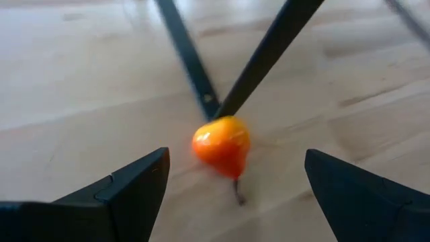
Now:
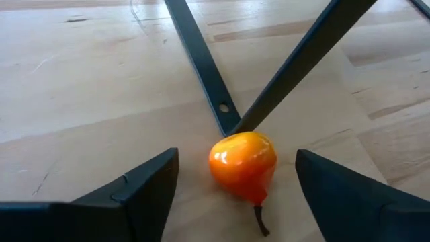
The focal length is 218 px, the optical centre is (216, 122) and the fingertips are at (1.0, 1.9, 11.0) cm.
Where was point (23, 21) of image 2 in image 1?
[22, 18]
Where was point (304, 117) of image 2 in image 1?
[280, 105]
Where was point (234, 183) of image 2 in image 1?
[215, 161]
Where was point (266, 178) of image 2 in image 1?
[241, 156]
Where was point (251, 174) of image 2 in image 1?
[228, 153]
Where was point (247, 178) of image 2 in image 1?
[225, 156]
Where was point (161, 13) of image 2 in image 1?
[151, 11]
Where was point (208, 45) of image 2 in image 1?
[195, 40]
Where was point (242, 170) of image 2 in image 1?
[221, 150]
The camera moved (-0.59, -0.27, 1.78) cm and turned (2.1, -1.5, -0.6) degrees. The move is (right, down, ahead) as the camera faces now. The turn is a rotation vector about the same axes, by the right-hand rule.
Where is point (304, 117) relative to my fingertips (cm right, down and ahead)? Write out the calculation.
Same point in image 1: (280, 105)
Lens distortion: small
Corrected for the turn = (280, 105) rotated by (-2.1, 1.5, 0.6) degrees = (286, 114)
Disparity in x = 286 - 304 = -18 px
Pixels from centre = 286 - 216 = 70 px
Depth = (focal length * move right - pixels from centre * move ahead) / disparity = (218 * (-0.59) - 70 * 1.78) / (-18) = (-128.62 - 124.6) / (-18) = -253.22 / (-18) = 14.1 cm
Right of the camera = (x - centre x) * depth / focal length = (304 - 216) * 14.1 / 218 = 5.7 cm
Down from the camera = (y - centre y) * depth / focal length = (117 - 122) * 14.1 / 218 = -0.3 cm
From the fingertips = (right, down, depth) - fingertips = (5.7, -0.3, 14.1) - (1.0, 1.9, 11.0) = (4.7, -2.2, 3.1) cm
Between the fingers? no
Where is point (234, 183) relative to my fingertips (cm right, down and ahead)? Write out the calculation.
Same point in image 1: (215, 161)
Lens distortion: small
Corrected for the turn = (215, 161) rotated by (-2.1, 1.5, 0.6) degrees = (220, 169)
Disparity in x = 220 - 234 = -14 px
Pixels from centre = 220 - 216 = 4 px
Depth = (focal length * move right - pixels from centre * move ahead) / disparity = (218 * (-0.59) - 4 * 1.78) / (-14) = (-128.62 - 7.12) / (-14) = -135.74 / (-14) = 9.7 cm
Right of the camera = (x - centre x) * depth / focal length = (234 - 216) * 9.7 / 218 = 0.8 cm
Down from the camera = (y - centre y) * depth / focal length = (183 - 122) * 9.7 / 218 = 2.7 cm
From the fingertips = (right, down, depth) - fingertips = (0.8, 2.7, 9.7) - (1.0, 1.9, 11.0) = (-0.2, 0.8, -1.3) cm
Between the fingers? yes
